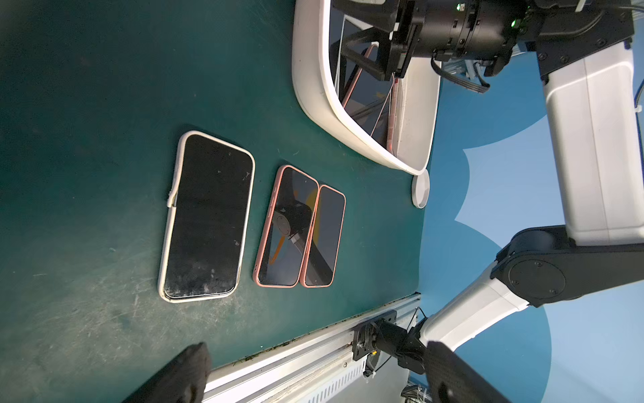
Which is the more faraway one, the spot at pixel 585,280 or the spot at pixel 105,115?

The spot at pixel 585,280.

Which is the more faraway one, the spot at pixel 366,362 or the spot at pixel 121,53?

The spot at pixel 366,362.

Which is the more faraway one, the spot at pixel 378,338 or the spot at pixel 482,253?

The spot at pixel 482,253.

how far away is the spot at pixel 105,115 from the spot at pixel 366,362

581 millimetres or so.

From the camera, how far is the spot at pixel 312,66?

It's about 241 millimetres away.

how far is it the spot at pixel 121,53 to the spot at pixel 378,338

Just about 571 millimetres.

